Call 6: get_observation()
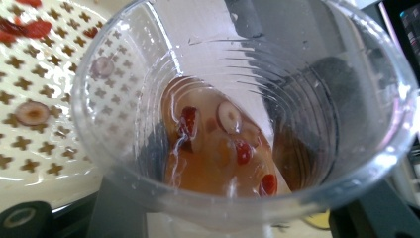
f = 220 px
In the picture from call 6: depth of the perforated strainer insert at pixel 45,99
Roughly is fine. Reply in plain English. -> The range from the camera to the perforated strainer insert at pixel 45,99 is 22 centimeters.
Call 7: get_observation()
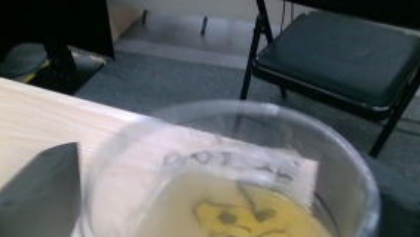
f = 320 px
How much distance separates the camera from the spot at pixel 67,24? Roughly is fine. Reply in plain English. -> The depth at the spot at pixel 67,24 is 143 centimeters.
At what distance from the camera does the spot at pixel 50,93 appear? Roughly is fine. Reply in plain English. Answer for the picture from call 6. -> The spot at pixel 50,93 sits 22 centimeters from the camera.
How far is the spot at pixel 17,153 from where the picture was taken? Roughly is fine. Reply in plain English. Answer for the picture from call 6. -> Looking through the camera, the spot at pixel 17,153 is about 19 centimeters away.
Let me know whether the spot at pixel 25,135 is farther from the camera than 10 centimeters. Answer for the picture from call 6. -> yes
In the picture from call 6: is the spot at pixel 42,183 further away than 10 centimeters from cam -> yes
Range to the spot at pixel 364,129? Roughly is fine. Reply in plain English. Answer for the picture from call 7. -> Measured from the camera, the spot at pixel 364,129 is 136 centimeters away.
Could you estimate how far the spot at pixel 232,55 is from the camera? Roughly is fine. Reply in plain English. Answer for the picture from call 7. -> The spot at pixel 232,55 is at a depth of 171 centimeters.
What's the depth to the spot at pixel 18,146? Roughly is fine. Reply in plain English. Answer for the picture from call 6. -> From where the picture was taken, the spot at pixel 18,146 is about 19 centimeters away.
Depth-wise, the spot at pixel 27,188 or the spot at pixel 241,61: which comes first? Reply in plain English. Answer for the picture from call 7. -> In the comparison between the spot at pixel 27,188 and the spot at pixel 241,61, the closer to the camera is the spot at pixel 27,188.
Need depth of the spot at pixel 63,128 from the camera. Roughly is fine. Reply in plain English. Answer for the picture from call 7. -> The distance between the lens and the spot at pixel 63,128 is 47 centimeters.
